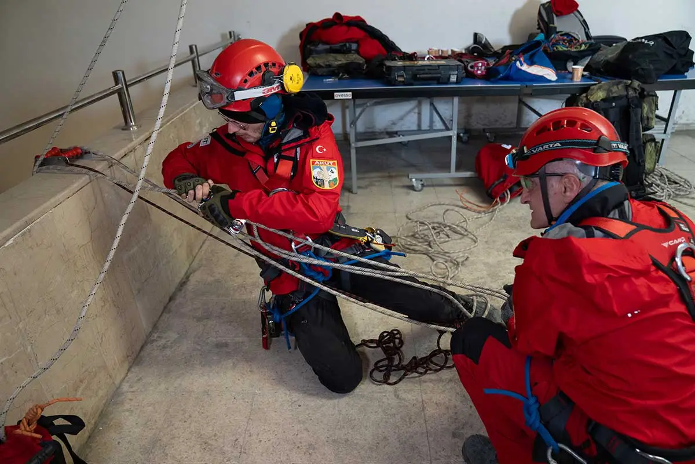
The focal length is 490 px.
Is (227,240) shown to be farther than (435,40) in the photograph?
No

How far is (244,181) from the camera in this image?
2.09 metres

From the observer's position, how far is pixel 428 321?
2275 mm

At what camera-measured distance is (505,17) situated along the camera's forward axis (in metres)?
4.86

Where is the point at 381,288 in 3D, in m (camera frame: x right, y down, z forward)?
(0.15, 0.25, 2.20)

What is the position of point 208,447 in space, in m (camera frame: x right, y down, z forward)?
(-0.54, 0.84, 1.90)

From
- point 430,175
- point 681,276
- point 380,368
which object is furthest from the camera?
point 430,175

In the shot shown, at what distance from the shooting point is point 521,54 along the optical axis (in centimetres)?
392

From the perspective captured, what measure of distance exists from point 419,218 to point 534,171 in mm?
2172

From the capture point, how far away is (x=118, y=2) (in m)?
4.89

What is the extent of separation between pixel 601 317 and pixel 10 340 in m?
1.71

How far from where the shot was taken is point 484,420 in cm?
162

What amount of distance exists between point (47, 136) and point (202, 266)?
11.6 ft

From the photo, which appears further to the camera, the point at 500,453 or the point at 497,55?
the point at 497,55

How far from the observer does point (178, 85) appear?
5.00m

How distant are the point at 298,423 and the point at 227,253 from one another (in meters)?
1.57

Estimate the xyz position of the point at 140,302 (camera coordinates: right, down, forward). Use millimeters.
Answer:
(-1025, 348, 2418)

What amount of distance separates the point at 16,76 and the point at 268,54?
4638mm

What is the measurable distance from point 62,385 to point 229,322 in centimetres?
92

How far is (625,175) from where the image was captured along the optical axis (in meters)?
3.45

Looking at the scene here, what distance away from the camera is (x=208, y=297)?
2.81 m

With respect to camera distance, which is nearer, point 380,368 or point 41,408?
point 41,408

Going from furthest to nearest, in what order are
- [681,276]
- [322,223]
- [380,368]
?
[380,368] → [322,223] → [681,276]
